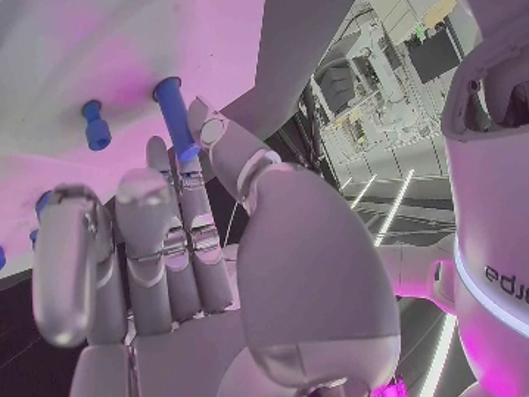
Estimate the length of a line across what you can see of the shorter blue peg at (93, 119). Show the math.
True size ~ 2.4 cm
Opposite edges: (89, 100), (101, 149)
Size in pixels = sqrt((101 - 89)**2 + (149 - 100)**2) = 50 px
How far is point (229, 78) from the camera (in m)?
0.181
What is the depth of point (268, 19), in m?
0.135
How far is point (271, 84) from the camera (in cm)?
26.7
